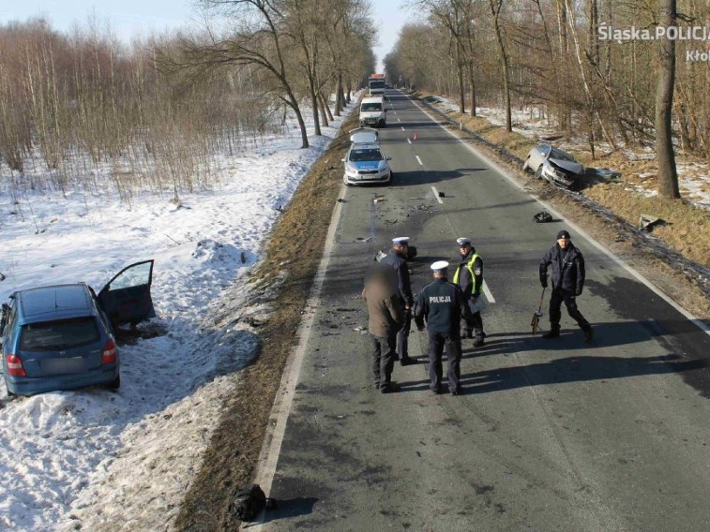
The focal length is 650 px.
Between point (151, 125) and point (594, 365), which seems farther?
point (151, 125)

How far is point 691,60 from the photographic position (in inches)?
870

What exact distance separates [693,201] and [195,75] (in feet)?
74.1

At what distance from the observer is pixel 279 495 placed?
616 centimetres

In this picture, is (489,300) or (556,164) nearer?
(489,300)

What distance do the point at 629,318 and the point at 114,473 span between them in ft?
25.0

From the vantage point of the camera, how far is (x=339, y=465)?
6.59 metres

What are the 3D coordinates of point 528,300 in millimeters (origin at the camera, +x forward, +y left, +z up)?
(11074, -2977, -587)

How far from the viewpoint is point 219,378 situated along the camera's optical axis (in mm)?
9097

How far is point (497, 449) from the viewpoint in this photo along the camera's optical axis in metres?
6.72

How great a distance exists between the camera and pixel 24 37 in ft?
134

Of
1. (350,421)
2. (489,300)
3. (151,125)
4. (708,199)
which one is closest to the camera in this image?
(350,421)

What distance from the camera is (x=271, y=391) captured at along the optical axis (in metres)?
8.33

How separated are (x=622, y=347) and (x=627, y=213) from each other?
9.10 m

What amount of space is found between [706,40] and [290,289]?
56.6ft

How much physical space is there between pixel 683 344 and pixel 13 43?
4662 cm

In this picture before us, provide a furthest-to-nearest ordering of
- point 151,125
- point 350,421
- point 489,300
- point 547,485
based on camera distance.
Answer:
point 151,125, point 489,300, point 350,421, point 547,485

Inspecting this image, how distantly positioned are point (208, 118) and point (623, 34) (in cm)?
1991

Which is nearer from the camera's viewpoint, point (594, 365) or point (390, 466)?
point (390, 466)

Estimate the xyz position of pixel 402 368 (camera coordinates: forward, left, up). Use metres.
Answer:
(8.82, -0.65, -1.40)

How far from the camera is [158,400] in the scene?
907cm

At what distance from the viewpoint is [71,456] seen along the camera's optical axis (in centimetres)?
754

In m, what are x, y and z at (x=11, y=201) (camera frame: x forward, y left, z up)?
(21.23, 11.20, 2.10)
